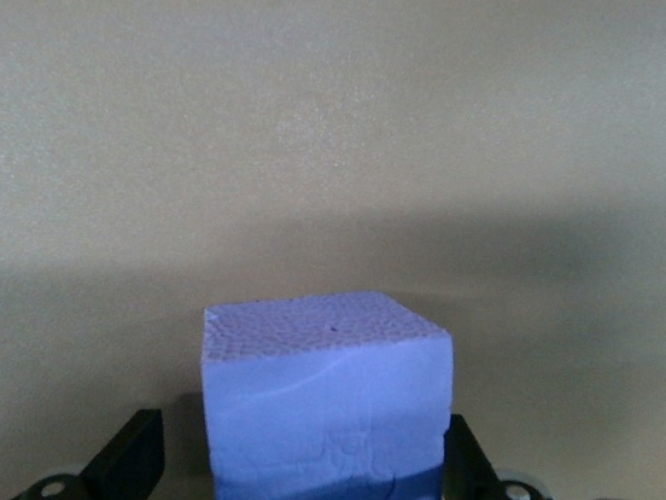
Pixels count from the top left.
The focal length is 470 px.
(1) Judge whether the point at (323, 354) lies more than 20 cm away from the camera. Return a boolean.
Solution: False
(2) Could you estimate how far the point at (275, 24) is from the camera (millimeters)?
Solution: 151 mm from the camera.
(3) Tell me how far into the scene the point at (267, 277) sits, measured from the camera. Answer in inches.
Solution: Roughly 6.2 in.
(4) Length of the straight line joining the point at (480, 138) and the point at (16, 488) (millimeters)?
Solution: 195 mm or so.
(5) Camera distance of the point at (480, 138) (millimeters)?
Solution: About 172 mm.
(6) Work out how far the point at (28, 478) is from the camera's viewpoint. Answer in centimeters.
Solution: Around 14.6 cm.
